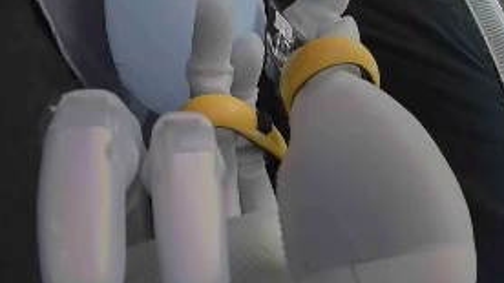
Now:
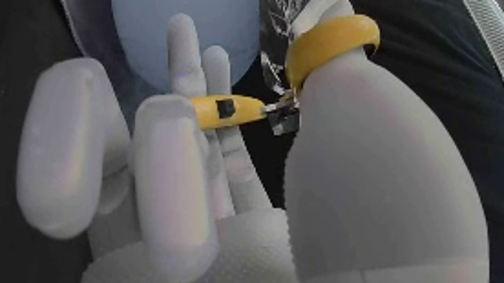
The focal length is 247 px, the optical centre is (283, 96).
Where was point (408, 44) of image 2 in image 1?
[407, 39]
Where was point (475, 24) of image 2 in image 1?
[475, 21]
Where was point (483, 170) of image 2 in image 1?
[478, 170]
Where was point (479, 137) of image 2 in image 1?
[475, 137]
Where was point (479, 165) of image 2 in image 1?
[474, 164]
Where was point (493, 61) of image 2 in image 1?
[492, 59]
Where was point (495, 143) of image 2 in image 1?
[491, 143]
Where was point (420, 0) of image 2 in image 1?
out of view
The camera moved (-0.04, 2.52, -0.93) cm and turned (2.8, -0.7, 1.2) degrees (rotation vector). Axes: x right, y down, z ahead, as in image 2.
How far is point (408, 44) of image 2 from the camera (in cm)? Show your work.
Match in image 1: (407, 39)
Lens distortion: too large to triangulate
Estimated depth: about 121.0 cm
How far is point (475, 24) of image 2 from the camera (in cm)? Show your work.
Match in image 1: (475, 21)
Lens distortion: too large to triangulate
Estimated depth: about 144.7 cm
